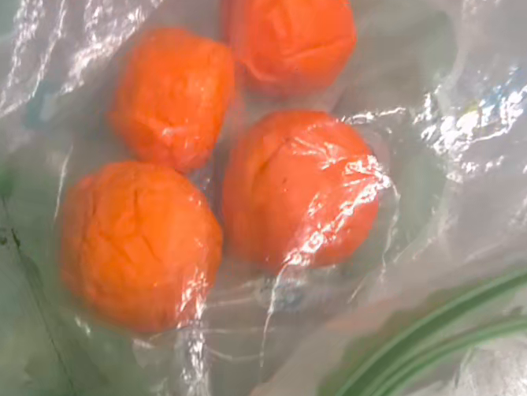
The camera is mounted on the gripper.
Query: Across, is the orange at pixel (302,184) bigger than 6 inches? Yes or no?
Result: no
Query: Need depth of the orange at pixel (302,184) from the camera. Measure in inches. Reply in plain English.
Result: Maybe 9.4 inches.
